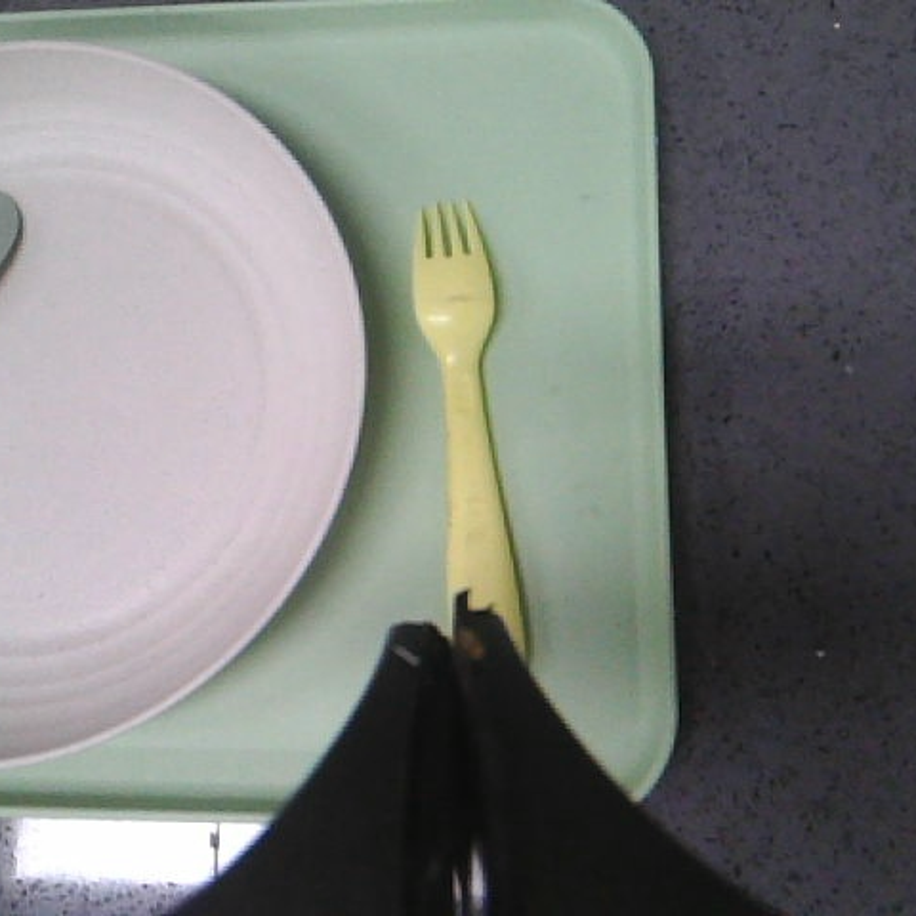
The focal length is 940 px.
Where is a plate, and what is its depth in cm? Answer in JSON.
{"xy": [100, 491], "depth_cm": 30.1}
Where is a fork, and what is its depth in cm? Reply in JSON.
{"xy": [451, 271], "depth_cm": 30.1}
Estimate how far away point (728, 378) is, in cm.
29.4
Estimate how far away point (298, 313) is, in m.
0.306
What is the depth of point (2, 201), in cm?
31.6
